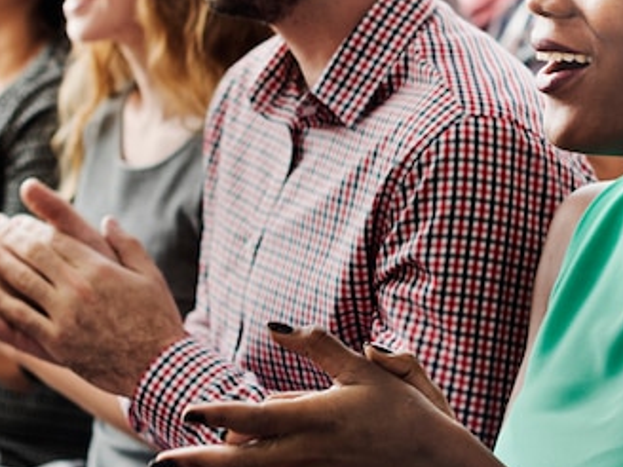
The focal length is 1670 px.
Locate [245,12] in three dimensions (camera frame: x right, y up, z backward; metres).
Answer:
(-0.06, 0.21, -1.58)

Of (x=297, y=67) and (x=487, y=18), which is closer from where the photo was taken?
(x=297, y=67)

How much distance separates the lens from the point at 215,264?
1663 mm

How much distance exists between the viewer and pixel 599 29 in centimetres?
116

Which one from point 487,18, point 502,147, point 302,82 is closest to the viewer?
point 502,147

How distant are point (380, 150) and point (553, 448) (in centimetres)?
35

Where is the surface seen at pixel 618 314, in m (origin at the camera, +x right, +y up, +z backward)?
(0.22, -0.06, -1.20)

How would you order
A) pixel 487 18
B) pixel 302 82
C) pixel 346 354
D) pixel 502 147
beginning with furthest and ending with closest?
pixel 487 18
pixel 302 82
pixel 502 147
pixel 346 354

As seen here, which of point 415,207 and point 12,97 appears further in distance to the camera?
point 12,97

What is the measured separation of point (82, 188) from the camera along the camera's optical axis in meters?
2.03

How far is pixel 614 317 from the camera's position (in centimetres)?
121

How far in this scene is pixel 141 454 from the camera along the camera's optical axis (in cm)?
178

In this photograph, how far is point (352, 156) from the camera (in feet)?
4.82

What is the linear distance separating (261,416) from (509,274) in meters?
0.39

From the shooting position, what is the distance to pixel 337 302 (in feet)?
4.68

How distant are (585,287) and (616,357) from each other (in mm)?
90

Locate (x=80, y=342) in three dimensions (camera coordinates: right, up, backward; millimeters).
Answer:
(-190, -90, -1378)

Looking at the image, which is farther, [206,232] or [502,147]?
[206,232]

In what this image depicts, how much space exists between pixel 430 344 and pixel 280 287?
0.20m

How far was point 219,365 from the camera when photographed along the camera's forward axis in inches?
54.0

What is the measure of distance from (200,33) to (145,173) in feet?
0.57

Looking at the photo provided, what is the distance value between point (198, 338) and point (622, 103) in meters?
0.52

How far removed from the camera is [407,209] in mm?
1375
